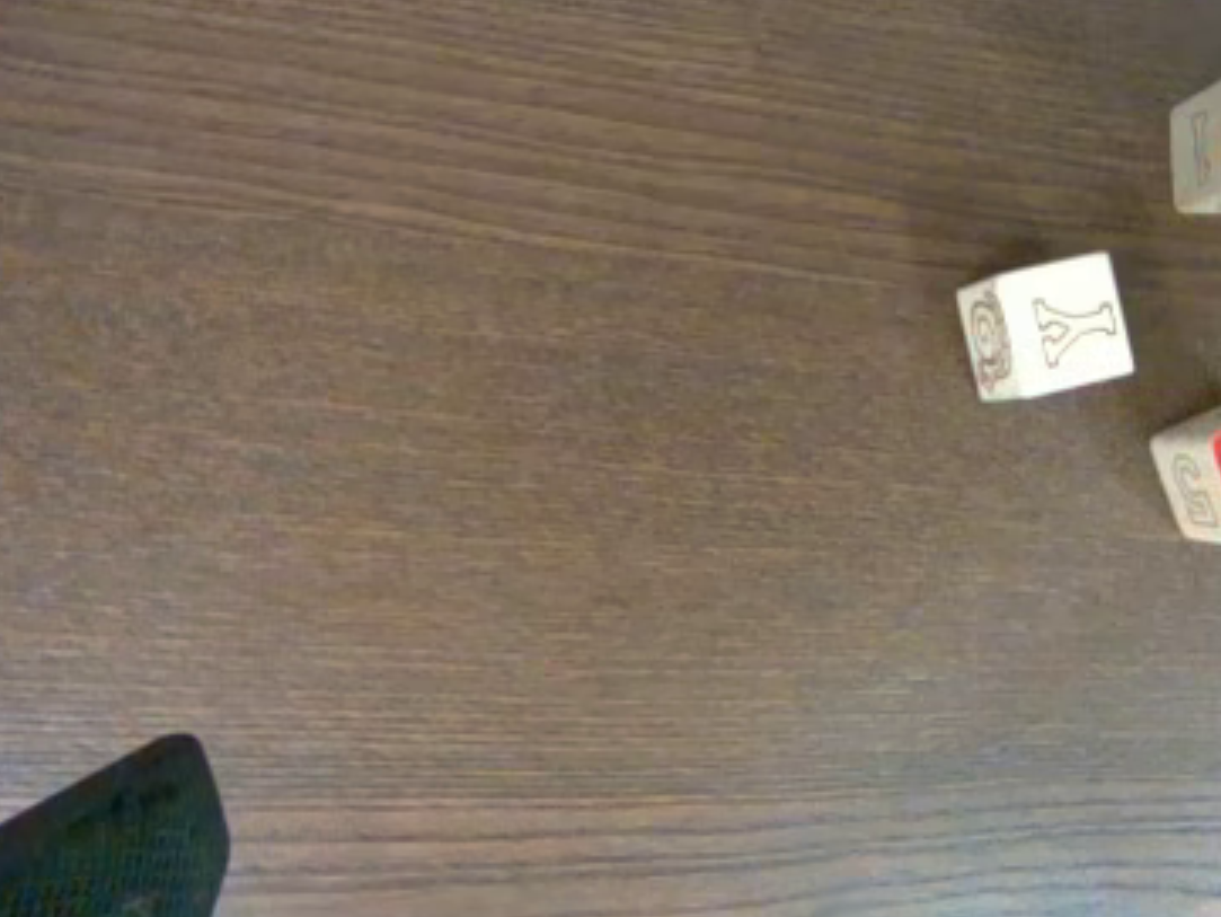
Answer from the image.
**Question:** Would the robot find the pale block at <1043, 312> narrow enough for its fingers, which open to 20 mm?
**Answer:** no

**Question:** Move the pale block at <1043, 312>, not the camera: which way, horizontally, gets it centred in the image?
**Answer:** left

